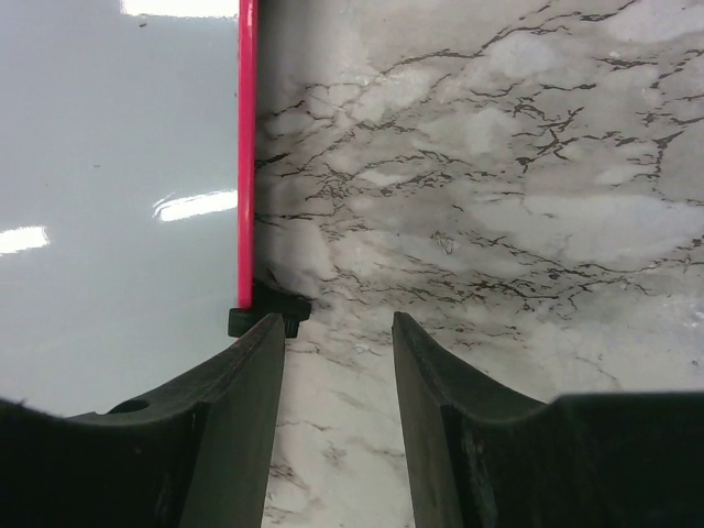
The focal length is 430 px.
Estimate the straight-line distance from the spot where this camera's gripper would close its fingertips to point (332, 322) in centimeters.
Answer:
6.5

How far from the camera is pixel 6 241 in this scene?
7.05 inches

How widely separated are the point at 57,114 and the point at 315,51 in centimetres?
9.9

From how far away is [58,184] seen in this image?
6.60 inches

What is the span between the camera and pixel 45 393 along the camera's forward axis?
0.706 ft

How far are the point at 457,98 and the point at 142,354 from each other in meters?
0.18

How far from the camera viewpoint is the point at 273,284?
0.22 metres

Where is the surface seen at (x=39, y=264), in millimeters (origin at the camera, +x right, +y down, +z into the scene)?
(-136, -1, 184)

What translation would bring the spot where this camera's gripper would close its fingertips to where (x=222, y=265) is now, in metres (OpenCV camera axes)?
(-0.051, -0.020, 0.036)

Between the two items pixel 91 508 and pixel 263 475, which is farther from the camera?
pixel 263 475

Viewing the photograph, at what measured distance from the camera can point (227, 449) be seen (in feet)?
0.28

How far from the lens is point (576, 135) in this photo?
146 mm

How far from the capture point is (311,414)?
23.9cm

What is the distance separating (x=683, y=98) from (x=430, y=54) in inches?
3.22

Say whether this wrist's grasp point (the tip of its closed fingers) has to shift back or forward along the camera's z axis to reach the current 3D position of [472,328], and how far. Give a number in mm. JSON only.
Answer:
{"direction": "forward", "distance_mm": 35}

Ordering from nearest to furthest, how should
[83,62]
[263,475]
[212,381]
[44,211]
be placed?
[212,381] → [263,475] → [83,62] → [44,211]

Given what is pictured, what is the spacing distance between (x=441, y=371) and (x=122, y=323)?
0.539 ft

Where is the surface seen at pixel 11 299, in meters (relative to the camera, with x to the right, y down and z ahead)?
(-0.154, 0.015, 0.192)

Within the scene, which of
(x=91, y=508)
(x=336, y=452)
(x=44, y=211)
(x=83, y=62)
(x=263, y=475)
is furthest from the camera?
(x=336, y=452)

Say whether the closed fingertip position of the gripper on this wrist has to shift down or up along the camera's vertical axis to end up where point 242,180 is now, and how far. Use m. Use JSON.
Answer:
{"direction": "up", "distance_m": 0.053}

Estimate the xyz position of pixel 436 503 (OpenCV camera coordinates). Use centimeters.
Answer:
(1.5, 4.3, 7.7)

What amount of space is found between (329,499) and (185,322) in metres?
0.14

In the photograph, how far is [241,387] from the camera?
97 millimetres

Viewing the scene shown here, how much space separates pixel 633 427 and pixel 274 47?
7.41 inches

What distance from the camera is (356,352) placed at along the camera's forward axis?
21.3 cm

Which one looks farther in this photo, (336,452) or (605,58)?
(336,452)

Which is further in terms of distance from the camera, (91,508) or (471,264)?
(471,264)
